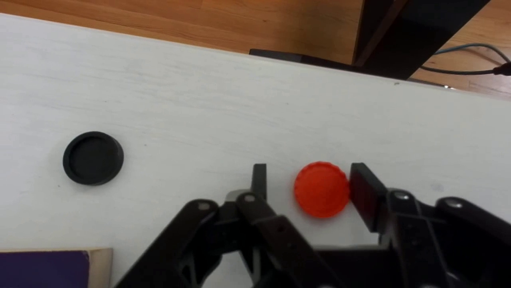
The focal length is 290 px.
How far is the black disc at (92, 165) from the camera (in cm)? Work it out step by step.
True size ≈ 3.1 cm
Endpoints: (90, 185), (96, 131)
Size in the image = sqrt((96 - 90)^2 + (185 - 131)^2) = 54 px
Distance from the camera = focal length * true size / size in the image = 290 * 3.1 / 54 = 16.6 cm
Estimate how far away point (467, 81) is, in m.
0.896
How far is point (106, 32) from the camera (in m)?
0.198
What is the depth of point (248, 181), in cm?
17.3
